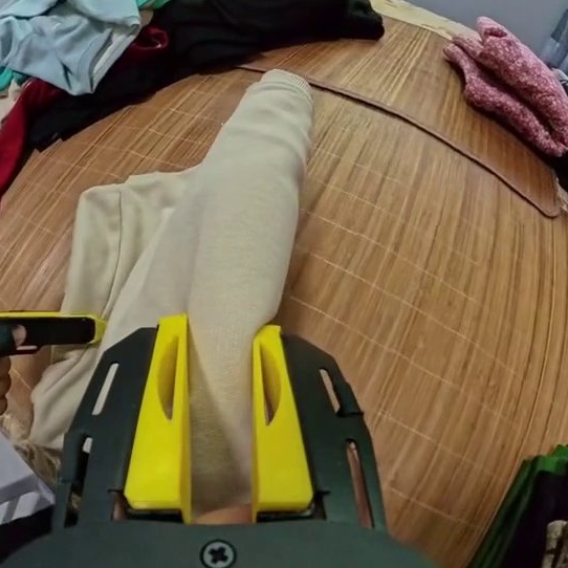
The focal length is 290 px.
**Work out how far pixel <487, 350> is from the camera's viewpoint.
a. 22.9 cm
b. 38.6 cm**
b. 38.6 cm

**Between pixel <429, 523> and pixel <66, 169>, which is further from where the shot was taken?
a. pixel <429, 523>
b. pixel <66, 169>**
b. pixel <66, 169>

**What's the depth of pixel <371, 235> in this frame?
a. 85.0 cm
b. 44.2 cm
c. 163.4 cm
d. 23.0 cm**
b. 44.2 cm

**Along the viewing direction, how far away is pixel <372, 277>?
a. 71.1 cm
b. 14.2 cm
c. 41.6 cm
d. 24.3 cm**
c. 41.6 cm

**Which one is closer to the lens, pixel <296, 304> or pixel <482, 248>, in this image?
a. pixel <296, 304>
b. pixel <482, 248>**
a. pixel <296, 304>

